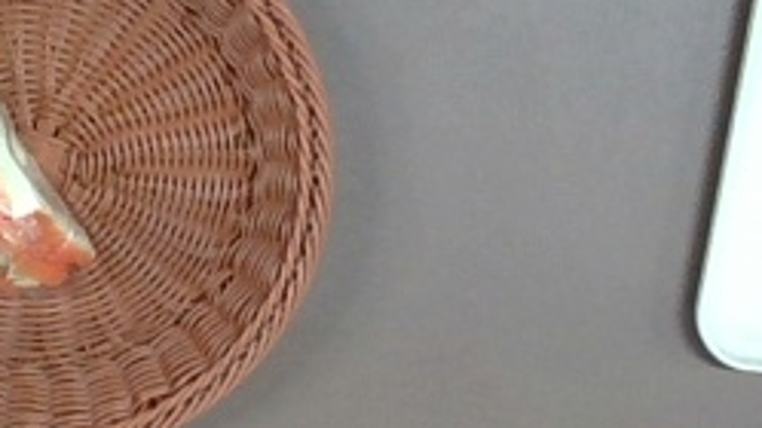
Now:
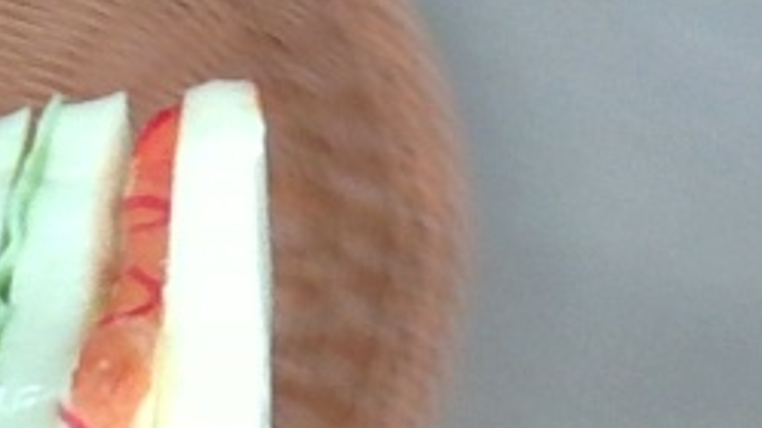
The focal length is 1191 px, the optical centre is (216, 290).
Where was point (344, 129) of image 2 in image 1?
[247, 59]
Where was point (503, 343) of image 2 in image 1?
[377, 183]
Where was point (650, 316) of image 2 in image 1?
[468, 149]
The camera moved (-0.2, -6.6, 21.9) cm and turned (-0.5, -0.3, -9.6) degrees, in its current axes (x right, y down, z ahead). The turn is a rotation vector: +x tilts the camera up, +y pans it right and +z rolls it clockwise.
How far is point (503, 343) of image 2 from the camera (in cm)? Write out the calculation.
Same point in image 1: (377, 183)
Lens distortion: small
Without the rotation = (377, 183) rotated by (0.5, 0.3, 9.6) degrees = (400, 201)
Disparity in y = 201 − 343 = -142 px
Pixels from centre = 201 − 290 = -89 px
Depth = (focal length × move down − pixels from centre × move ahead) ÷ disparity = (1191 × (-6.6) − (-89) × 21.9) ÷ (-142) = (-7860.6 − (-1949.1)) ÷ (-142) = -5911.5 ÷ (-142) = 41.6 cm
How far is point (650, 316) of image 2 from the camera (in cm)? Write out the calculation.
Same point in image 1: (468, 149)
Lens distortion: small
Without the rotation = (468, 149) rotated by (0.5, 0.3, 9.6) degrees = (496, 183)
Disparity in x = 496 − 650 = -154 px
Pixels from centre = 496 − 216 = 280 px
Depth = (focal length × move right − pixels from centre × move ahead) ÷ disparity = (1191 × (-0.2) − 280 × 21.9) ÷ (-154) = (-238.2 − 6132) ÷ (-154) = -6370.2 ÷ (-154) = 41.4 cm
